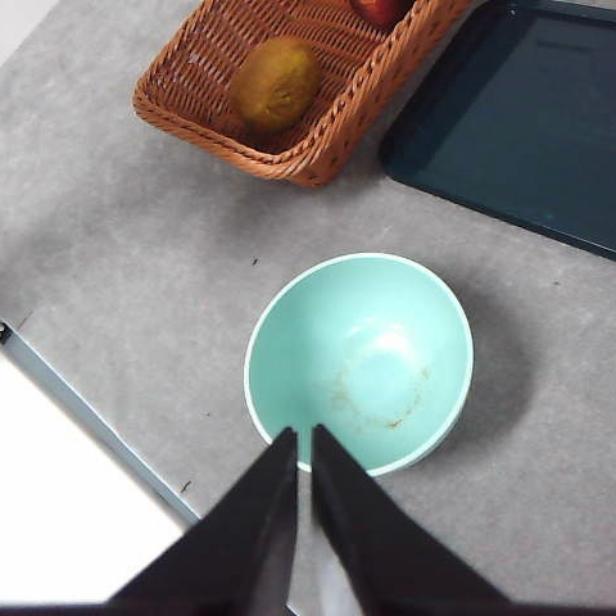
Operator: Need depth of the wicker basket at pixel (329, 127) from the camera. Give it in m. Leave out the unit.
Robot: 0.355
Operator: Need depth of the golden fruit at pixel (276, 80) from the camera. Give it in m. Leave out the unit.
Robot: 0.410
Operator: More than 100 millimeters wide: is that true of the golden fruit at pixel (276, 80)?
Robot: No
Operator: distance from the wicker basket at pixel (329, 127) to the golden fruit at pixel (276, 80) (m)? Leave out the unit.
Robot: 0.082
